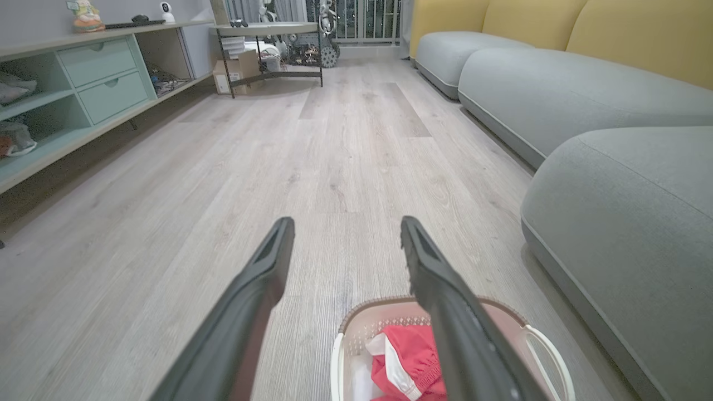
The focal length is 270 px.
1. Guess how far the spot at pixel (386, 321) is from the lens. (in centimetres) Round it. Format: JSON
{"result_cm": 46}
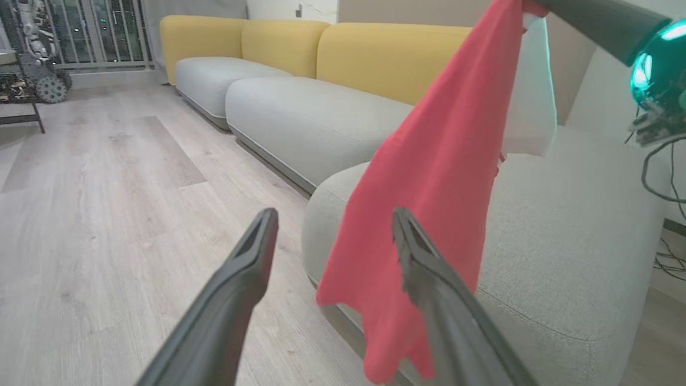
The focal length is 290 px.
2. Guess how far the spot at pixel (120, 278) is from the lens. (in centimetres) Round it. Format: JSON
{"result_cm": 78}
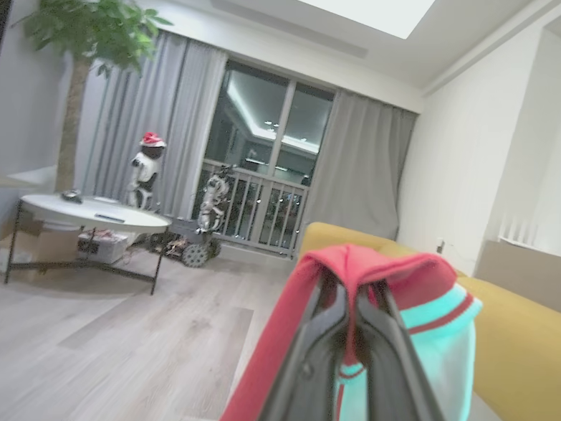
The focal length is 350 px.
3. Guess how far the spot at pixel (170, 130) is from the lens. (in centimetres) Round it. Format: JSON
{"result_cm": 388}
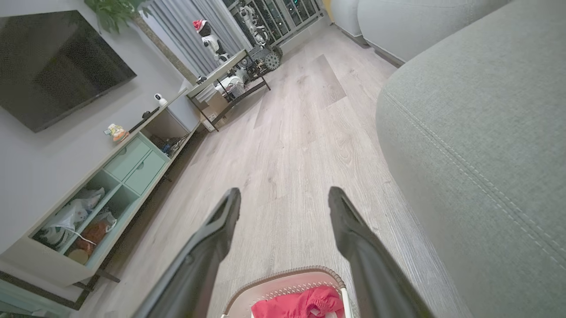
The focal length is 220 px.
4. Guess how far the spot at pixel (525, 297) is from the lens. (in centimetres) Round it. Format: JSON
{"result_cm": 17}
